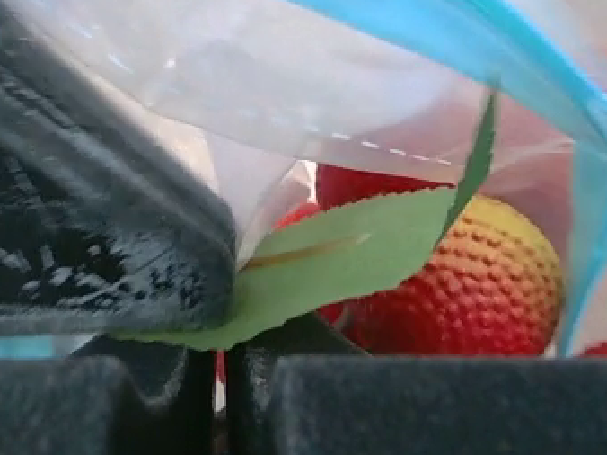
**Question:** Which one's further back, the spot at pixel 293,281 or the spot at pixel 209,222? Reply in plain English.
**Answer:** Probably the spot at pixel 293,281.

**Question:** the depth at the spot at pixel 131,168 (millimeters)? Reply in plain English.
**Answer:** 75mm from the camera.

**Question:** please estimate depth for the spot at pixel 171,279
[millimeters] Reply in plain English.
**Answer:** About 83mm from the camera.

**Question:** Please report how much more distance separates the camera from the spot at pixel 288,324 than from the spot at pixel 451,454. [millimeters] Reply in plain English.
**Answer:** Depth difference is 59mm.

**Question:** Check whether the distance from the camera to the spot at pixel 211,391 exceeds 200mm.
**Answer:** No

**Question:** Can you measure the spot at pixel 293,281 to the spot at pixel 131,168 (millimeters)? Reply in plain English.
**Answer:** approx 37mm

